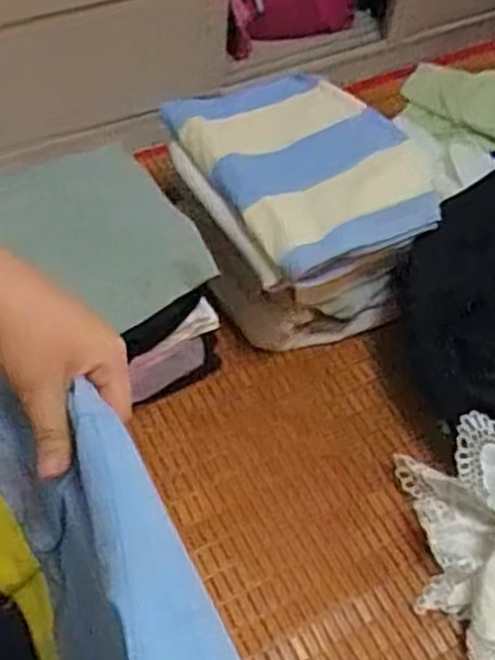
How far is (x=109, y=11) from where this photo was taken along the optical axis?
1.713 m

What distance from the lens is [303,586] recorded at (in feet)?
2.863

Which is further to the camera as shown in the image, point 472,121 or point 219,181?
point 472,121

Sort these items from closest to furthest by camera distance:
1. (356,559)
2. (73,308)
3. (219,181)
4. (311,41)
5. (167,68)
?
(73,308) → (356,559) → (219,181) → (167,68) → (311,41)

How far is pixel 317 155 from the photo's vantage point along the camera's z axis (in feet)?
3.300

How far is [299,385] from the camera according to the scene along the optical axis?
1027mm

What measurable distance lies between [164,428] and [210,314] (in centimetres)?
15.2

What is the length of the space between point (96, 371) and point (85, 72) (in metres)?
1.539

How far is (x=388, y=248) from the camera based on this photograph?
94.4 cm

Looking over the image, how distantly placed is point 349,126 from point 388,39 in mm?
1409

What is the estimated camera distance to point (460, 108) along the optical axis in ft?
4.457

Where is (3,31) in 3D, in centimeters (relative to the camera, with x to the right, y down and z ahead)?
(-50.4, -61.5, 162.0)

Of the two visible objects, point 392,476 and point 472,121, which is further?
point 472,121

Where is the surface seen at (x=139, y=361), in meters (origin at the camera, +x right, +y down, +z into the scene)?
(-0.129, 0.037, 0.924)

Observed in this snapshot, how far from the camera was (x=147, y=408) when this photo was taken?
37.96 inches

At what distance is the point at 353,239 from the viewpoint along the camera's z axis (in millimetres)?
908

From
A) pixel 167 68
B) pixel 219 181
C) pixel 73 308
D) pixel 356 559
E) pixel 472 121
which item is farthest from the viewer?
pixel 167 68

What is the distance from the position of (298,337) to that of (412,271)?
0.177 metres

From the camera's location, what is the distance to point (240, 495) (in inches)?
36.76

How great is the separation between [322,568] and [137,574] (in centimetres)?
60.3

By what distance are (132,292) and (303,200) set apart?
0.247 meters

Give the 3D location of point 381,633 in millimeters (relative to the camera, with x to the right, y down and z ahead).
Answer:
(147, 334, 850)

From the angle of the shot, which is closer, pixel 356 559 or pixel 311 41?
pixel 356 559
